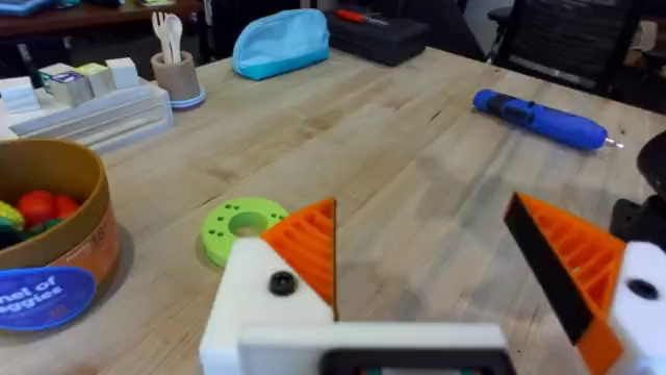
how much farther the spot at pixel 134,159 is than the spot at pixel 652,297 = 34.0 cm
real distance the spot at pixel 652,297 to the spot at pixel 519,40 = 178.8 cm
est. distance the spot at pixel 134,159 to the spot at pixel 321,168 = 23.2 cm
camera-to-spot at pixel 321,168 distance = 49.2 cm
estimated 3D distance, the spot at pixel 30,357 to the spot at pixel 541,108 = 69.1 cm
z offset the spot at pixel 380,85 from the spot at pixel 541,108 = 11.6 cm
